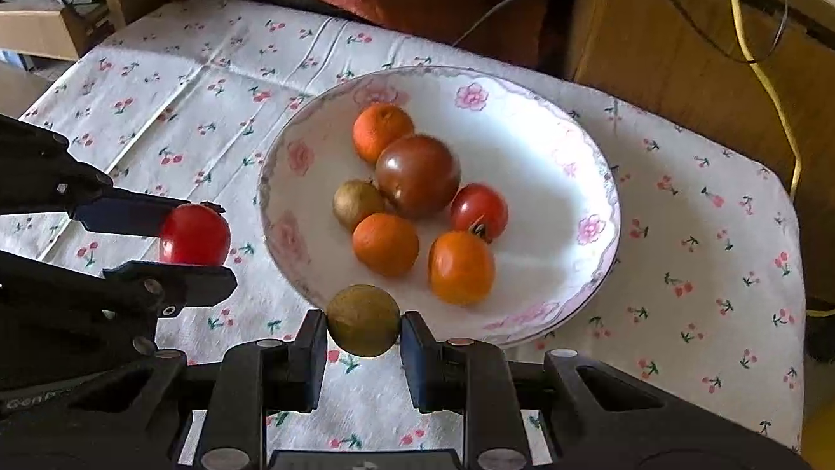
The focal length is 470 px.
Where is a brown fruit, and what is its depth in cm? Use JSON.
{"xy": [363, 320], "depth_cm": 14.2}
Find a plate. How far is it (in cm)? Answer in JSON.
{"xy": [607, 205], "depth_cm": 21.5}
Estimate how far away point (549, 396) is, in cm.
8.6
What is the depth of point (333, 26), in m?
0.350
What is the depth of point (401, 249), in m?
0.208
